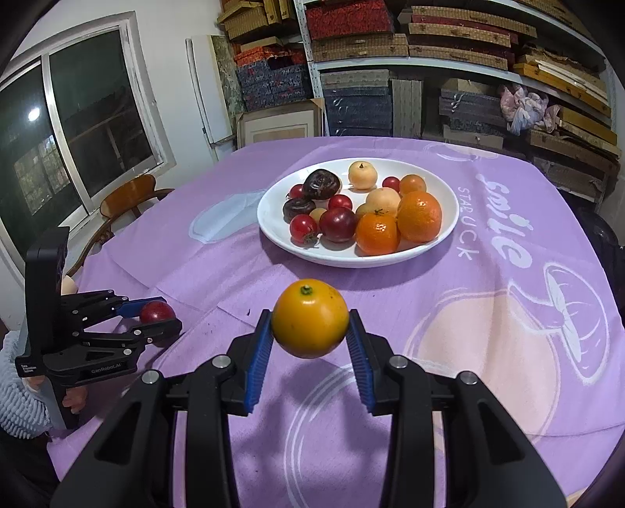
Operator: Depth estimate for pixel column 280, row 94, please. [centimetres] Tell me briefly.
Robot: Close to 132.5 centimetres.
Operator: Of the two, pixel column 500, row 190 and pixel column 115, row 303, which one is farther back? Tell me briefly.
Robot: My answer is pixel column 500, row 190.
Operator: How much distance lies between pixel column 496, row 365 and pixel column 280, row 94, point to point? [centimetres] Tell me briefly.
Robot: Around 170.9 centimetres.
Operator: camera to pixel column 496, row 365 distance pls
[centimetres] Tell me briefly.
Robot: Depth: 13.4 centimetres.
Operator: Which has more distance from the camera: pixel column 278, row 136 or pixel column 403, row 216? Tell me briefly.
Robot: Pixel column 278, row 136 is the more distant one.
